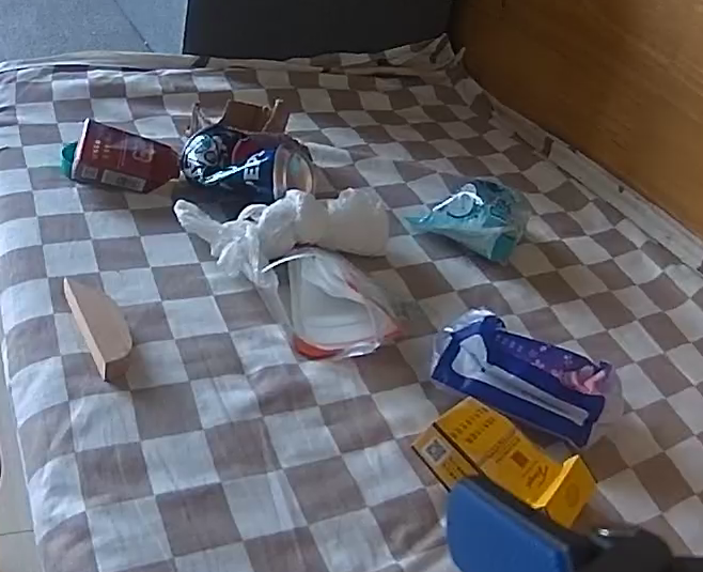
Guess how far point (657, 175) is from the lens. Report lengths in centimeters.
Depth: 75 cm.

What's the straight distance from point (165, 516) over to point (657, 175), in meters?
Somewhere around 0.59 m.

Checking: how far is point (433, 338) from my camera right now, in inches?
Looks like 22 in.

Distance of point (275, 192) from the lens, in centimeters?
It's 60 cm away.

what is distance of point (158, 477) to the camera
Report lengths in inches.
Maybe 16 in.

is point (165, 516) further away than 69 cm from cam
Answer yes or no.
No

